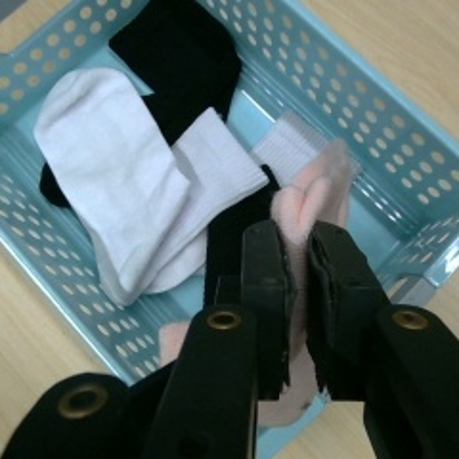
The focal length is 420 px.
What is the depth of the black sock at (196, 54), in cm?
31.3
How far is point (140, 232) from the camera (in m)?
0.268
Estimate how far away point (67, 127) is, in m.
0.306
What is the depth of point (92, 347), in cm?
20.6
